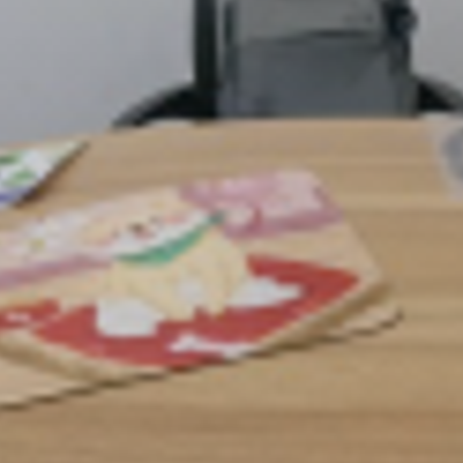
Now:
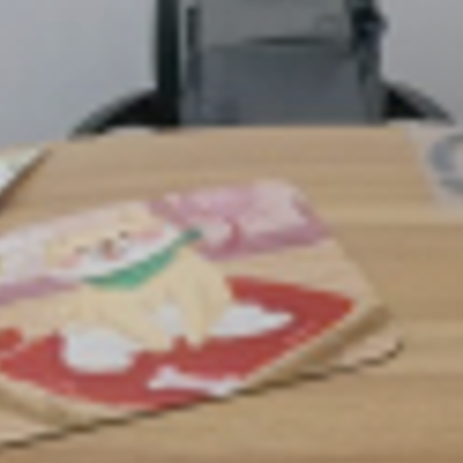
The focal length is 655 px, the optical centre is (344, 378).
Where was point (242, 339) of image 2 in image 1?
[256, 310]
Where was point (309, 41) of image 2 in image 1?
[343, 34]
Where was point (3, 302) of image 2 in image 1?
[43, 277]
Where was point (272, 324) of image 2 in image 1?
[284, 297]
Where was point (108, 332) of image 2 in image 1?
[136, 303]
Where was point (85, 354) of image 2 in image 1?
[115, 322]
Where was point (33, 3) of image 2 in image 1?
out of view
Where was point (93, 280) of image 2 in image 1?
[125, 257]
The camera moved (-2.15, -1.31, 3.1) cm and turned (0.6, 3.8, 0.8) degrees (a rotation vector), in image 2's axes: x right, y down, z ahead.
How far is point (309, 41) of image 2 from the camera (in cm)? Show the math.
In image 1: (343, 34)
Lens distortion: too large to triangulate
Depth ≈ 101.1 cm
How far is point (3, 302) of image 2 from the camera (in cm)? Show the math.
In image 1: (43, 277)
Lens distortion: too large to triangulate
Depth ≈ 33.3 cm
